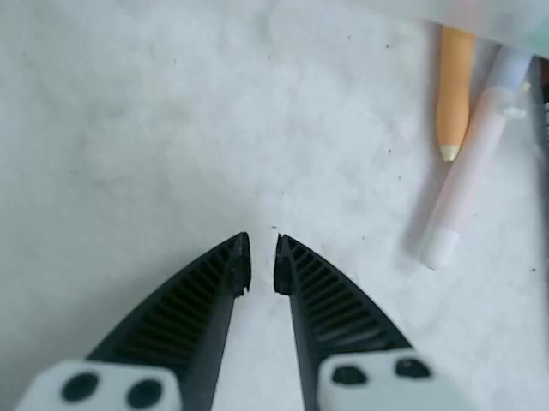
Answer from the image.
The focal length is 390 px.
Input: Depth estimate for the pencil, please.
Output: The pencil has a depth from the camera of 18.3 cm.
Input: The pencil — real length?
Output: The actual length of the pencil is close to 6.2 cm.
